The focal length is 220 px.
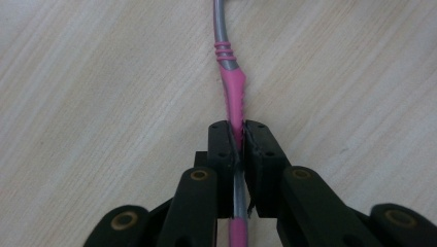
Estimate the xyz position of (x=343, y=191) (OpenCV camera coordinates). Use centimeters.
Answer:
(6.2, 3.4, 10.8)

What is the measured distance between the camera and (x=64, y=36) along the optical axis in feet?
0.384

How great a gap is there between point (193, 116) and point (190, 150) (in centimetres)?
1.7

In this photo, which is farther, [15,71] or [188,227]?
[15,71]

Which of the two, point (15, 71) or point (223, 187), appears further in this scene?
point (15, 71)

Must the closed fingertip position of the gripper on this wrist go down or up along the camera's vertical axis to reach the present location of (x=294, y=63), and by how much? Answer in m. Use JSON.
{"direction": "up", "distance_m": 0.036}

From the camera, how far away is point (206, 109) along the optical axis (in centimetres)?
11.2

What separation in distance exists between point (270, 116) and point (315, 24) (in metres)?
0.050

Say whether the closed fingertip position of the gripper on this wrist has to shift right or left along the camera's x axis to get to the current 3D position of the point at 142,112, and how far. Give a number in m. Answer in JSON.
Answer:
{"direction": "left", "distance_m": 0.049}

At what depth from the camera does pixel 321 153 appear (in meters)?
0.109

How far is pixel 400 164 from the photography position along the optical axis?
10.6 cm

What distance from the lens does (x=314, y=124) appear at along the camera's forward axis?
0.109 metres

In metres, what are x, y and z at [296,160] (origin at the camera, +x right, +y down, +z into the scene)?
(0.039, 0.018, 0.110)

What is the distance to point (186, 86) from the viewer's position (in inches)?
4.45

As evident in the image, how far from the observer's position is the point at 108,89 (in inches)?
4.57

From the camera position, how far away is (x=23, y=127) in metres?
0.120

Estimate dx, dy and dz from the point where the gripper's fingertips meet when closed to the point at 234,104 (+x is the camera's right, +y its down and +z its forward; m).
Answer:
(-0.003, -0.015, -0.017)

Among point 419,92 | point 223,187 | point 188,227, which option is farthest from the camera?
point 419,92

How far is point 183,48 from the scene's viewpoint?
11.3 cm

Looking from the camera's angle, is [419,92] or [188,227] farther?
[419,92]

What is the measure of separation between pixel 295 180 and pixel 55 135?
122mm

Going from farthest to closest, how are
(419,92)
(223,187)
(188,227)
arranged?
(419,92) → (223,187) → (188,227)

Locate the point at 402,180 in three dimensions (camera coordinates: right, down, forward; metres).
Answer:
(0.089, 0.028, 0.106)

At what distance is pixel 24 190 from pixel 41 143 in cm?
2.7

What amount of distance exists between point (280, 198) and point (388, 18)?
0.333 ft

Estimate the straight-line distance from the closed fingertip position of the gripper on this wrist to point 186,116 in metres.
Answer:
0.029

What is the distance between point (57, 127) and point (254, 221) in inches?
4.40
